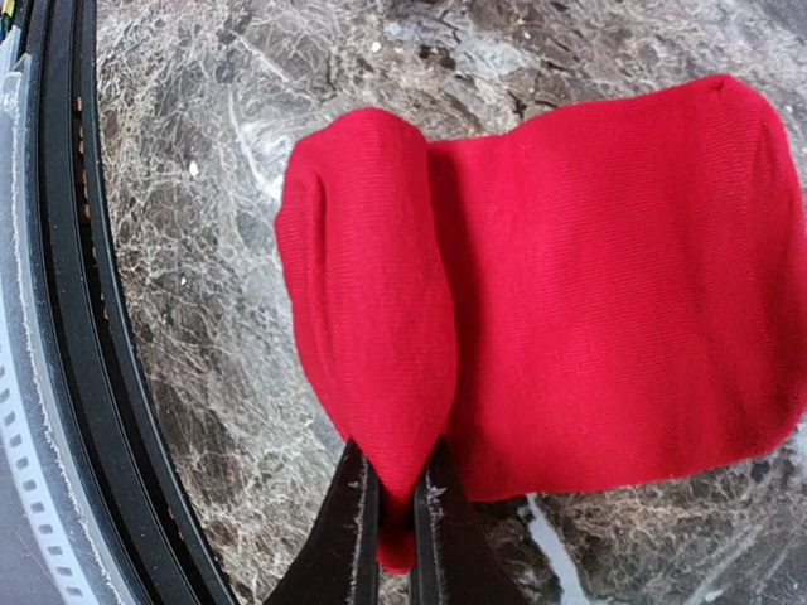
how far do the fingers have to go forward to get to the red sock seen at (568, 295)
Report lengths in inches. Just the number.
0.7
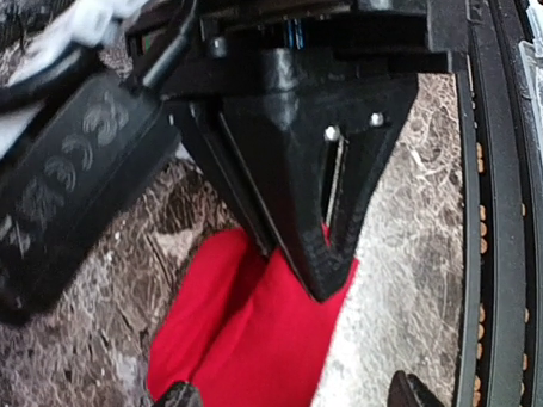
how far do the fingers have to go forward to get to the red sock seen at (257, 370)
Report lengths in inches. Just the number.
1.1
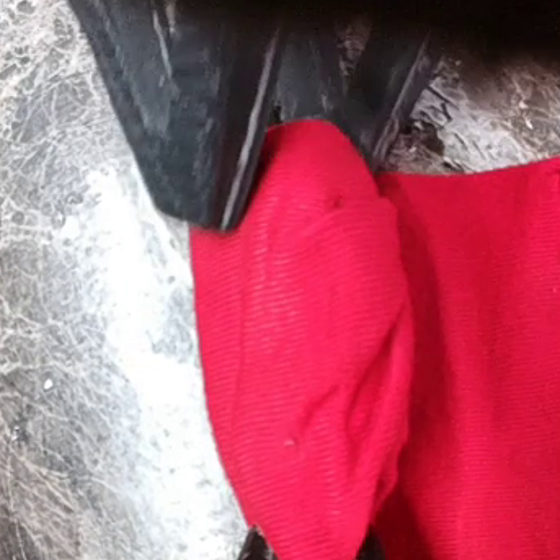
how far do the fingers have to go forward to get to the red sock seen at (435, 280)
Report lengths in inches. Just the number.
1.5
